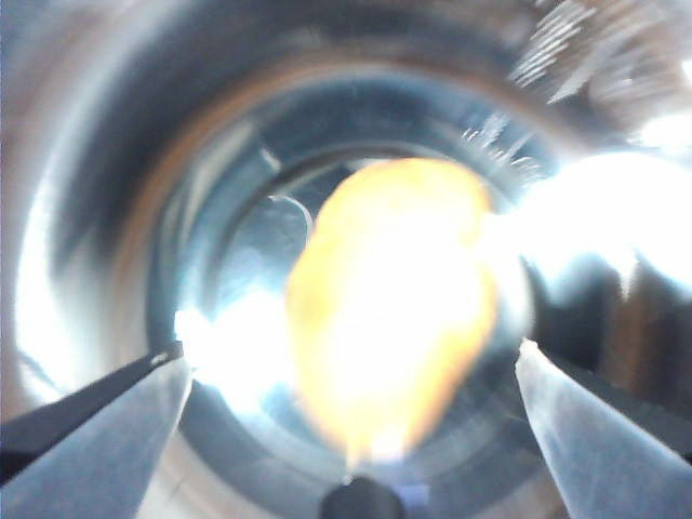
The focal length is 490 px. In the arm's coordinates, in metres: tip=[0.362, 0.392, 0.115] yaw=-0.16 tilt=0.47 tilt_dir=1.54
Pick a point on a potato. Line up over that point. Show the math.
Potato: pixel (389, 314)
Going straight down, the gripper lands at: (354, 352)
Offset right in the image ≈ 0.009 m
Offset up in the image ≈ 0.011 m
Image right, in the arm's axes = (cos(yaw), sin(yaw)) = (cos(-0.16), sin(-0.16)) = (0.987, -0.159)
Image up, in the arm's axes = (-sin(yaw), cos(yaw)) = (0.159, 0.987)
Move = offset right × image right + offset up × image up = 0.009 × (0.987, -0.159) + 0.011 × (0.159, 0.987) = (0.011, 0.009) m
New position = tip + move = (0.362, 0.392) + (0.011, 0.009) = (0.373, 0.401) m
Length of the move = √(0.011² + 0.009²) = 0.014 m
Lined up before moving (within 0.02 m)? 0.014 < 0.02, so yes
